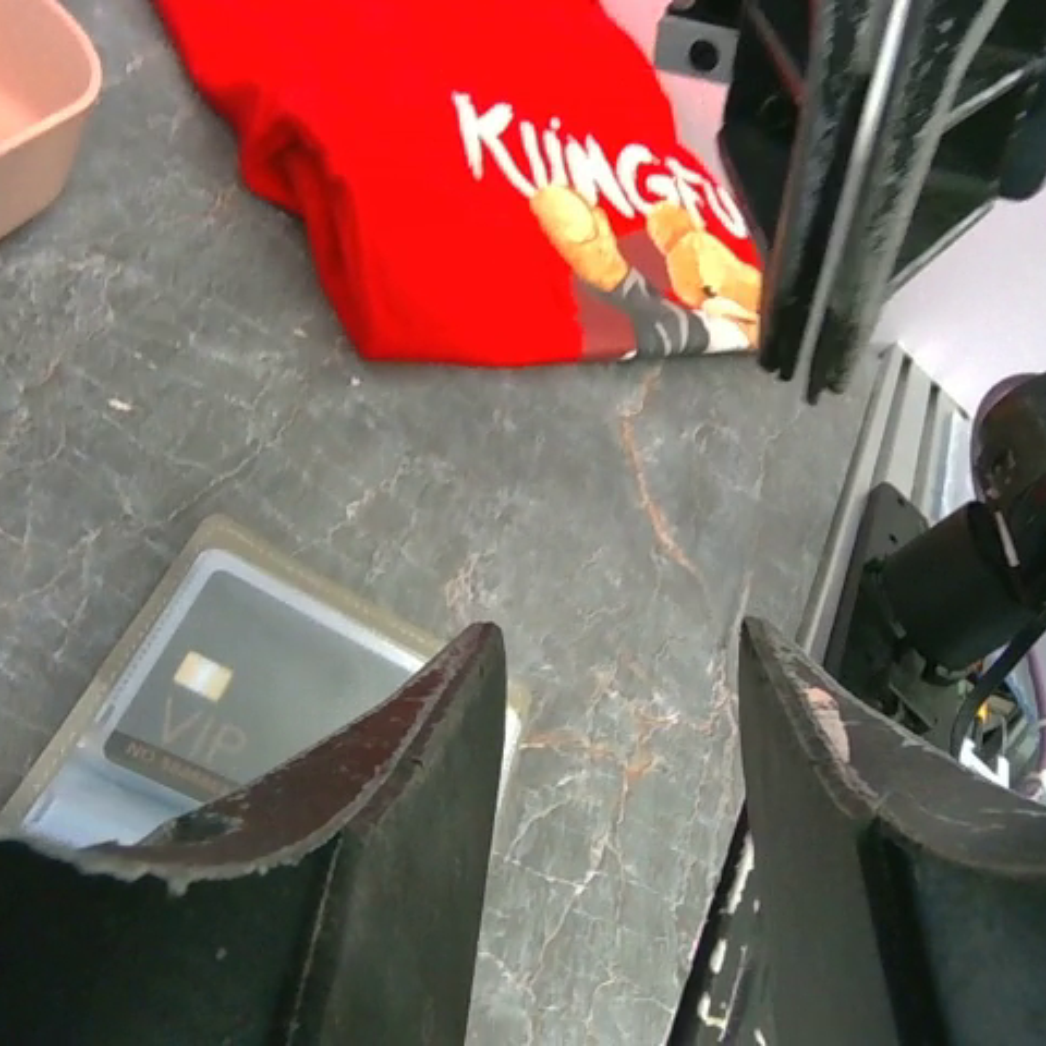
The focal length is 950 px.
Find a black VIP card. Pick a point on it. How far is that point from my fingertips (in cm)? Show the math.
Where the fingertips would meet: pixel (619, 644), depth ≈ 14.9 cm
Black VIP card: pixel (253, 680), depth ≈ 22.0 cm
Ahead = object depth - fingertip depth = 22.0 - 14.9 = 7.1 cm
Right of the fingertips ≈ -8.7 cm
Down from the fingertips ≈ 1.8 cm
Distance = √(ahead² + right² + down²) = √(7.1² + (-8.7)² + 1.8²) = 11.4 cm
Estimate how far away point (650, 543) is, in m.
0.37
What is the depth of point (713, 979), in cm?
27.4
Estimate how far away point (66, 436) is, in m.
0.24
